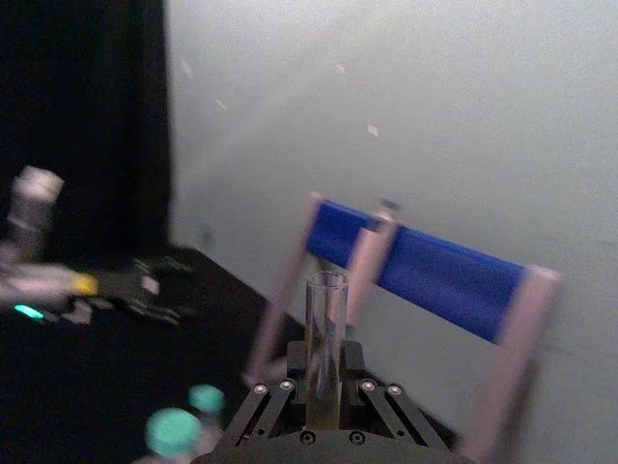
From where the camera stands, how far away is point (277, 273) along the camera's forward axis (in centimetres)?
75.4

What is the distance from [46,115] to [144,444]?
32.19 inches

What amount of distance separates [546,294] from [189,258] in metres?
0.803

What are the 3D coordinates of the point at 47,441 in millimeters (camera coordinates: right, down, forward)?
(-280, 226, 407)

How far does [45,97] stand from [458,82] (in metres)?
0.907

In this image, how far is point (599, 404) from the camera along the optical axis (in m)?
0.374

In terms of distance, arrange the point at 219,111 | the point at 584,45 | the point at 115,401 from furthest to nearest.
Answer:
the point at 219,111
the point at 115,401
the point at 584,45

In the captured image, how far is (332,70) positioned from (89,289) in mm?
460

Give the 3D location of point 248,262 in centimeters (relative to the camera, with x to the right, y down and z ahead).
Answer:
(-12.7, 6.6, 83.1)

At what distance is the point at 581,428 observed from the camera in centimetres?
38.8

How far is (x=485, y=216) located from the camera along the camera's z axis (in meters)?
0.438

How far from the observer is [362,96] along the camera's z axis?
55.4 cm

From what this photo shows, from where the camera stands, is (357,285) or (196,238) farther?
(196,238)

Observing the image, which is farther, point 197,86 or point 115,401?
point 197,86

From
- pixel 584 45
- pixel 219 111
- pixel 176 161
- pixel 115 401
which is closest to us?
pixel 584 45

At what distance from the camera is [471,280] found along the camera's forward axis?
339 mm

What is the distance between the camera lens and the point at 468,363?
1.548ft

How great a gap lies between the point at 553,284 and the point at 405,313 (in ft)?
0.850

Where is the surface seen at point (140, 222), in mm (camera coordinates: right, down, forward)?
(-466, -26, 1063)

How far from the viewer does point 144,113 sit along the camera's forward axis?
99.1 cm

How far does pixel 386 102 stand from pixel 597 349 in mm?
375

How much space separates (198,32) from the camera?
877mm

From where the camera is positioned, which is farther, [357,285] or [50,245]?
[50,245]
